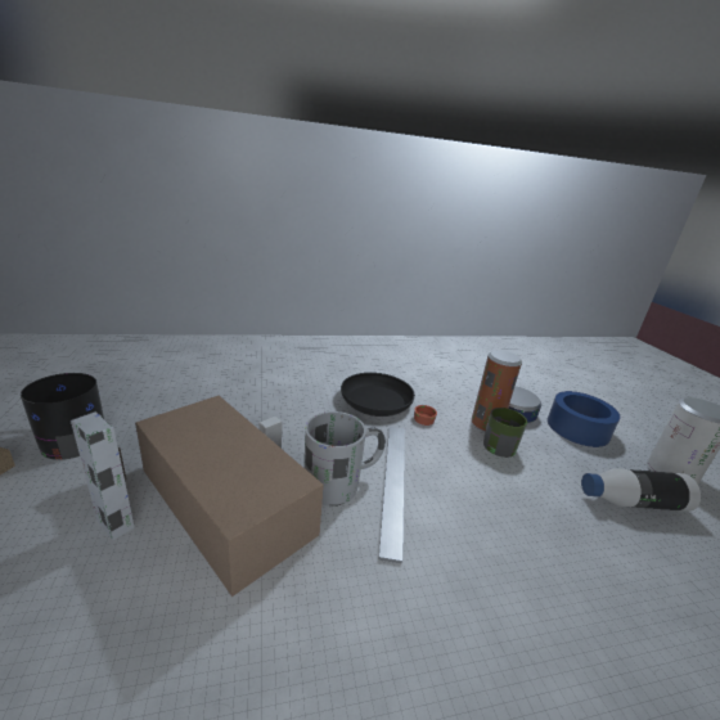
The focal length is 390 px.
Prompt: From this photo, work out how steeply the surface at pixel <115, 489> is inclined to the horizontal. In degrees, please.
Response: roughly 90 deg

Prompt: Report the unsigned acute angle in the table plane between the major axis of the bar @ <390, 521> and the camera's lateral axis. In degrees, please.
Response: roughly 84 deg

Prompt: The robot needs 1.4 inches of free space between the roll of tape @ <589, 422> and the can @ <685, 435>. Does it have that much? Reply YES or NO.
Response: YES

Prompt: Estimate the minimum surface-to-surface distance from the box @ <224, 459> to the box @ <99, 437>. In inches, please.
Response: roughly 1.5 inches

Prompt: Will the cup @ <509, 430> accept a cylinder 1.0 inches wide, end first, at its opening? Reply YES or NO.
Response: YES

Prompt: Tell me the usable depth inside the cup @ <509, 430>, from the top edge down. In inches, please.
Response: roughly 2.1 inches

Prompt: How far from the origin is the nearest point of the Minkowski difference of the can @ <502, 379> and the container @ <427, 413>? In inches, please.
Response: roughly 2.4 inches

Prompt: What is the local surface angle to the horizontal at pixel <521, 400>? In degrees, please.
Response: roughly 1 deg

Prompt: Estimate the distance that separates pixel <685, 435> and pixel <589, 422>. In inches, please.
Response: roughly 4.8 inches

